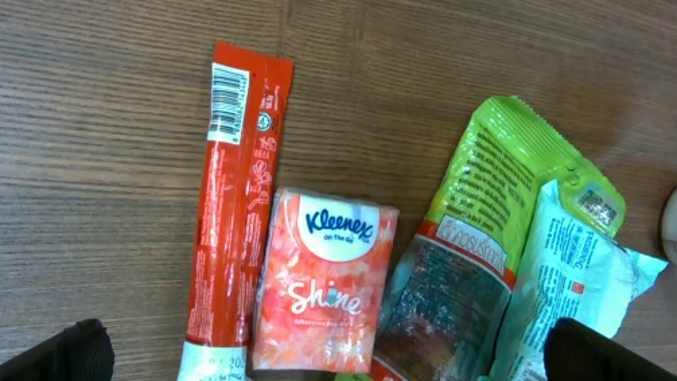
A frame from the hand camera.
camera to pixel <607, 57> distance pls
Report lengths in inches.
approximately 10.8 in
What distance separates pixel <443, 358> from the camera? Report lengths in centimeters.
approximately 20.6 cm
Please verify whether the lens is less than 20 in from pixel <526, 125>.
yes
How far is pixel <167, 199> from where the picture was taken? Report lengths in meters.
approximately 0.182 m
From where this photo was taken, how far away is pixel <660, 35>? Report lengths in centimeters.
approximately 29.2 cm
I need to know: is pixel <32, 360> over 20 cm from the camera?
no
